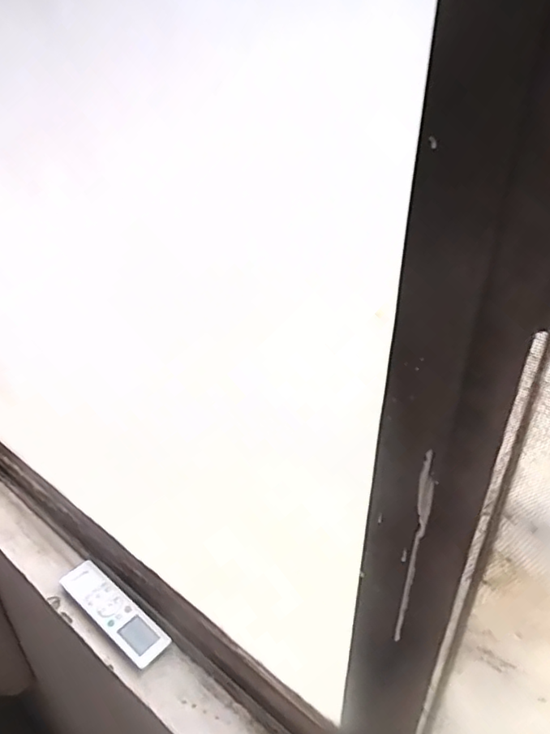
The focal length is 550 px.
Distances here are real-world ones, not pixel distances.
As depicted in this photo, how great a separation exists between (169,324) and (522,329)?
135.6 centimetres

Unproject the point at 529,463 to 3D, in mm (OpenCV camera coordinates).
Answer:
(151, 58, 321)

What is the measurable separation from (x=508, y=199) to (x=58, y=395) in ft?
4.71

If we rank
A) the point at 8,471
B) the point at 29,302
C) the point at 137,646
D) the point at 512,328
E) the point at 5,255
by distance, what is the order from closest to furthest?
1. the point at 512,328
2. the point at 137,646
3. the point at 8,471
4. the point at 5,255
5. the point at 29,302

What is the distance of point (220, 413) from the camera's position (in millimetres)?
1811

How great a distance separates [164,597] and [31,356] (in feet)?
2.84

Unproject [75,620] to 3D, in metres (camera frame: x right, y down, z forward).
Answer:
(-0.272, 0.346, 0.738)

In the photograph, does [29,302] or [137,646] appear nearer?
[137,646]

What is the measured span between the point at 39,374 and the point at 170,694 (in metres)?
0.96

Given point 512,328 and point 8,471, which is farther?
point 8,471

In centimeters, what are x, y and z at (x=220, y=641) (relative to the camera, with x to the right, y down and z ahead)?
(-6.5, 32.9, 64.5)

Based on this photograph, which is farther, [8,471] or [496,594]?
[8,471]

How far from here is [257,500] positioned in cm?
159.8

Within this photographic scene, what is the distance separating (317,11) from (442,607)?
0.48m

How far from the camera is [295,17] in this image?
463mm

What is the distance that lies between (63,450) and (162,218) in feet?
2.49

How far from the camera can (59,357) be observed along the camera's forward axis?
4.680 feet

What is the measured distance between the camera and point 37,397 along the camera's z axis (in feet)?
4.71

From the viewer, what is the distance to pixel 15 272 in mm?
1186

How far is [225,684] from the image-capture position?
0.64 meters

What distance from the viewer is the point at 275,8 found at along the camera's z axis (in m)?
0.44

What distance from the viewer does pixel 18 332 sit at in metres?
1.31

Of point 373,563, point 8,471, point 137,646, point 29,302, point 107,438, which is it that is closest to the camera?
point 373,563
